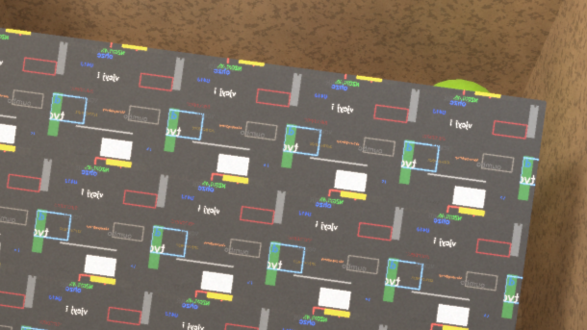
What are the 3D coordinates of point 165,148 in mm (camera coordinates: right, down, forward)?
(-64, -8, 532)

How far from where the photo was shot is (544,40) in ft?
2.449

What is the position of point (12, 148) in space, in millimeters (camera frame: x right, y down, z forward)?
(-142, -8, 530)

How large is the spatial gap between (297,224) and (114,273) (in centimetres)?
9.5

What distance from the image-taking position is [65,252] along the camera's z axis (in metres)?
0.531

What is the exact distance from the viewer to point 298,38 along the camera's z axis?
2.528ft

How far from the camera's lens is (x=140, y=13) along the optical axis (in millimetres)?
764

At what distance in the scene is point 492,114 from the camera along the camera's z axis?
1.753ft

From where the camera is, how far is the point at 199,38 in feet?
2.569

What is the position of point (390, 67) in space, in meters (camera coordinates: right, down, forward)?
(0.071, -0.072, 0.791)

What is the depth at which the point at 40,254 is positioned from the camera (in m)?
0.531

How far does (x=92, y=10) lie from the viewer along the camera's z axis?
76.6cm

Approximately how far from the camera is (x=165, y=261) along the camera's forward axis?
532mm
